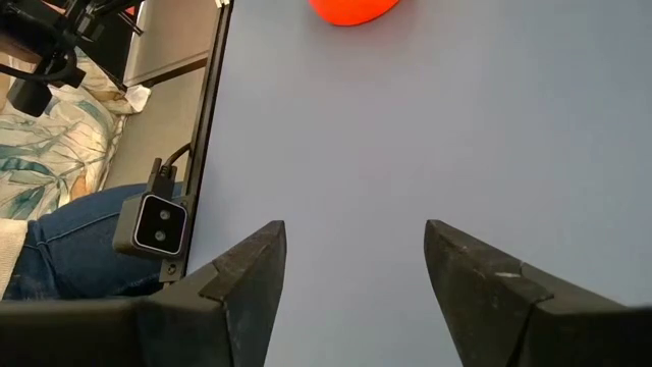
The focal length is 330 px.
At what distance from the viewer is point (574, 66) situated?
0.730 ft

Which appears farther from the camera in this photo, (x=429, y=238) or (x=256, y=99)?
(x=256, y=99)

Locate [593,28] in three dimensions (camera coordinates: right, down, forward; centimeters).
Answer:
(18.9, -10.7, 22.8)

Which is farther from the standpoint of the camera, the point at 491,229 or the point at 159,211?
the point at 159,211

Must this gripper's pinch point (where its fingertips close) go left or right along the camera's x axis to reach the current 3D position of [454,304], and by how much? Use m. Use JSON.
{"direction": "right", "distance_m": 0.024}

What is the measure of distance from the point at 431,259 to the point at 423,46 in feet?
0.769

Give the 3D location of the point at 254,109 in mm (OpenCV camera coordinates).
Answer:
(-69, -73, 334)

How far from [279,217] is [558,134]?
8.05 inches

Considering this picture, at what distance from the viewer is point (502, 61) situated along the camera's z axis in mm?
245

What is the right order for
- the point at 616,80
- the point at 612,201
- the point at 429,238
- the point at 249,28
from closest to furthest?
the point at 429,238 → the point at 612,201 → the point at 616,80 → the point at 249,28

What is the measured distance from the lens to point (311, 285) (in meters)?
0.235

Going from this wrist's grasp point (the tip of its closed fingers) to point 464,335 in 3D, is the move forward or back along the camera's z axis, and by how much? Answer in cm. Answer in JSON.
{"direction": "back", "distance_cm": 2.7}

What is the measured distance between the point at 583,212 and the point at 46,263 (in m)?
0.681

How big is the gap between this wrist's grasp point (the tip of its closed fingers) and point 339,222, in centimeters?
13.7

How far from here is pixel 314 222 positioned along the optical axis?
25.4cm

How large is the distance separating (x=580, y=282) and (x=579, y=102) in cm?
11.5

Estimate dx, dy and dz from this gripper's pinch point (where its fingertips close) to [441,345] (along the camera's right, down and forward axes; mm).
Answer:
(58, 76, 80)

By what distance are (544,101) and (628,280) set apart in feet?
0.387

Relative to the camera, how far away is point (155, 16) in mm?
2287

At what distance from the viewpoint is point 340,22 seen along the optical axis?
0.319m

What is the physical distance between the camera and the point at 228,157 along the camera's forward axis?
1.050 ft

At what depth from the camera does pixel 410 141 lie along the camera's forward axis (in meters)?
0.249

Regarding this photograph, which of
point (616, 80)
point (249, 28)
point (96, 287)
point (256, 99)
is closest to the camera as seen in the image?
point (616, 80)

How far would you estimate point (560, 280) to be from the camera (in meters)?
0.064

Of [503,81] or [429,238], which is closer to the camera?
[429,238]

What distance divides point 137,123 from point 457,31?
196.2 cm

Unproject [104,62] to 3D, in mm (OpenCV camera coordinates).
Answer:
(-1251, -685, 1874)
